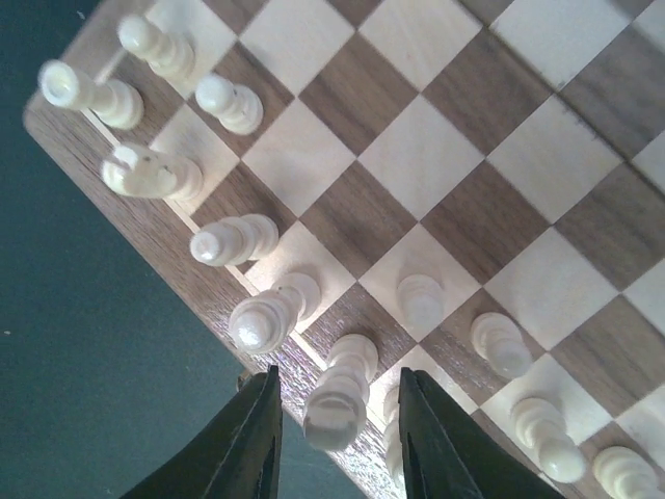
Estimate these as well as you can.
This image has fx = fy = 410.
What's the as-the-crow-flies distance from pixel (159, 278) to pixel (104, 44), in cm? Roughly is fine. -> Going straight from pixel (159, 278) to pixel (104, 44) covers 10 cm.
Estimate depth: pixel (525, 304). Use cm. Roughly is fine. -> Pixel (525, 304) is at a depth of 13 cm.
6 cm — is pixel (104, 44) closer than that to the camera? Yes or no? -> no
